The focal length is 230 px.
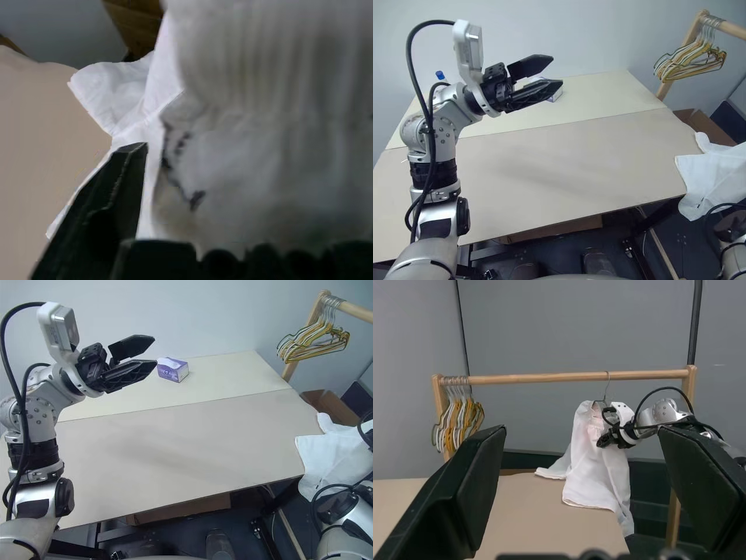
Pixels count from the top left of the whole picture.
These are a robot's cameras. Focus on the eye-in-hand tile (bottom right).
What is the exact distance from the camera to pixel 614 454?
2.027 feet

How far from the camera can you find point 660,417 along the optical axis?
1.504 feet

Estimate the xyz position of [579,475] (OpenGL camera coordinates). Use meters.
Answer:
(0.063, -0.158, -0.678)

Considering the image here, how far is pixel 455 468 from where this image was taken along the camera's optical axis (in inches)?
2.64

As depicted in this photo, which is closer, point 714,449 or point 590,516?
point 714,449

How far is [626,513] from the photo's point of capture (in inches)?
22.63

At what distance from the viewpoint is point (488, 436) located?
3.30 inches

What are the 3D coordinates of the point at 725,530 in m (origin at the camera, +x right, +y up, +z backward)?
(0.047, -0.030, -0.063)

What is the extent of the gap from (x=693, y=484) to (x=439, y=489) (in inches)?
3.13

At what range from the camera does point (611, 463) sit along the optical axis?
619 millimetres

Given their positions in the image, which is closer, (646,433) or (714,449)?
(714,449)

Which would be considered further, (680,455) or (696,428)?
(696,428)

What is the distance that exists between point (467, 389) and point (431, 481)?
690mm

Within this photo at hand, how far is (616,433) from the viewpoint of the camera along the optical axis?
0.562 meters

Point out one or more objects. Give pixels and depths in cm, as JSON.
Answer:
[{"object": "white shorts", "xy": [597, 455], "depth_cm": 65.2}, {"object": "wooden rod", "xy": [548, 377], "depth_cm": 65.4}]

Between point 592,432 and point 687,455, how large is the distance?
0.570 m

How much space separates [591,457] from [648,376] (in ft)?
0.899

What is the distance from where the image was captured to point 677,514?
73.1 cm
